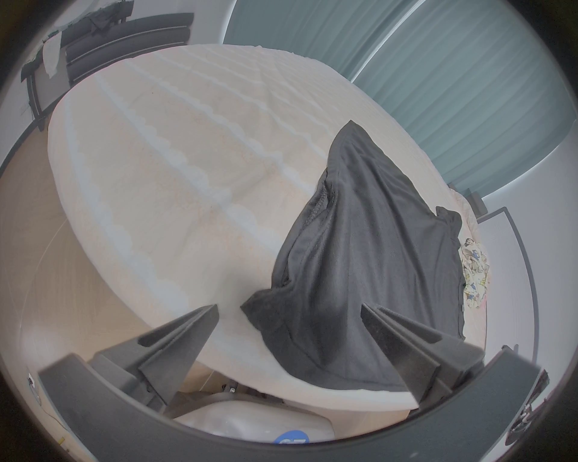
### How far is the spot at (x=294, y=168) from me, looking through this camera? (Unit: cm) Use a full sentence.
In camera coordinates, the spot at (x=294, y=168) has a depth of 17.0 cm.

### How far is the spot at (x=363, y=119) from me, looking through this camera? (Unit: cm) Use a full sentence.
In camera coordinates, the spot at (x=363, y=119) has a depth of 39.6 cm.

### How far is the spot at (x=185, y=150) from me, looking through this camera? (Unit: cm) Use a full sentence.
In camera coordinates, the spot at (x=185, y=150) has a depth of 12.2 cm.

